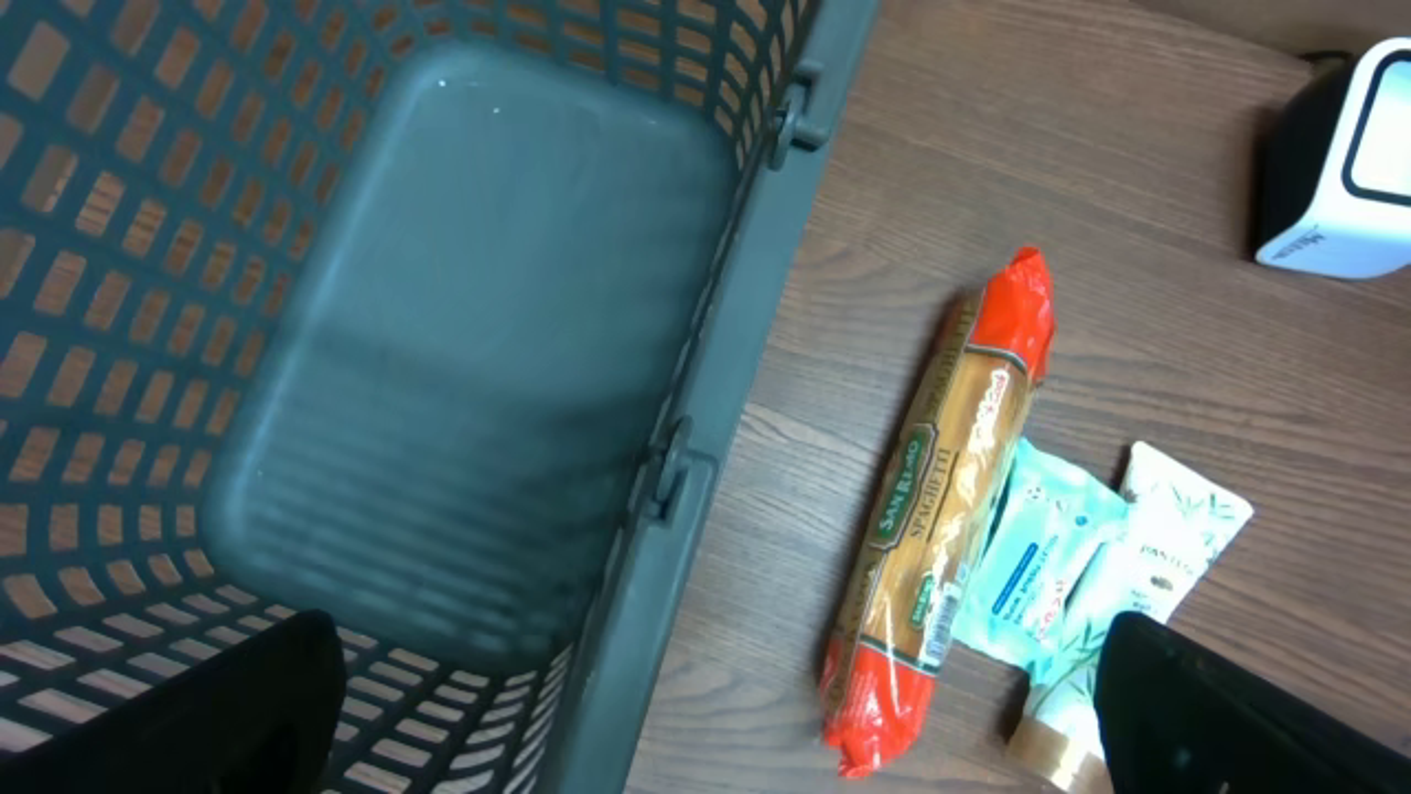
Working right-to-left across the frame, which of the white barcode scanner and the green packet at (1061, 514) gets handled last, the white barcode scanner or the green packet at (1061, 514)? the green packet
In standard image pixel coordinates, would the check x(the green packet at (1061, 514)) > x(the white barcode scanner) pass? no
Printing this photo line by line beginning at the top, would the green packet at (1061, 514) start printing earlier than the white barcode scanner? no
